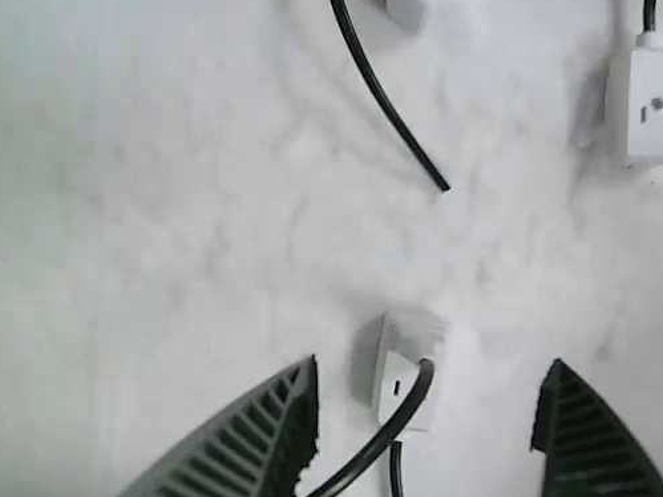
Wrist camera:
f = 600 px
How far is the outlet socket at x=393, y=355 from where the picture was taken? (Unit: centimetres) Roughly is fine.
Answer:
26 cm
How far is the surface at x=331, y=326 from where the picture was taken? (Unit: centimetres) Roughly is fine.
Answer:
26 cm
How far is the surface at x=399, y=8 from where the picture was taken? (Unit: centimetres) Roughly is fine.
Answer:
24 cm
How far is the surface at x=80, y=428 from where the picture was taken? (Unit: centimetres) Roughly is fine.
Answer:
26 cm
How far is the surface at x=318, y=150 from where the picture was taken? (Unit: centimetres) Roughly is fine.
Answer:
25 cm
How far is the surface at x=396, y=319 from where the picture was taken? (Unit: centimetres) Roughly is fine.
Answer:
26 cm
